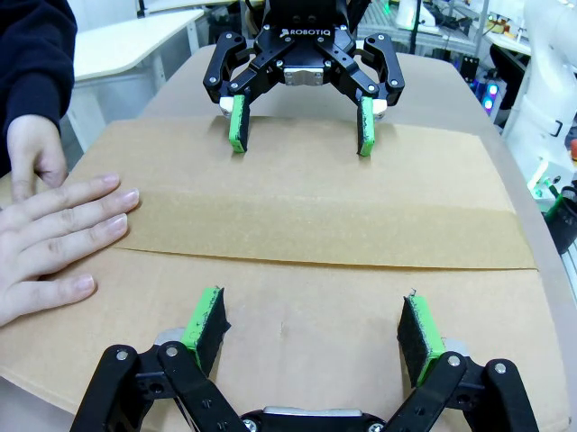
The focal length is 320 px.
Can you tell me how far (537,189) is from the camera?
569 mm

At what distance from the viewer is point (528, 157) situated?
0.551 m

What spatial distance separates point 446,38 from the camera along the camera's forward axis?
141.0cm

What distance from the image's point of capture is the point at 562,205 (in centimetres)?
44.7

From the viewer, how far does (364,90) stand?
22.6 centimetres

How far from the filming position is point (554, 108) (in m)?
0.445

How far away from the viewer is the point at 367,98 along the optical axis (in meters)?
0.224
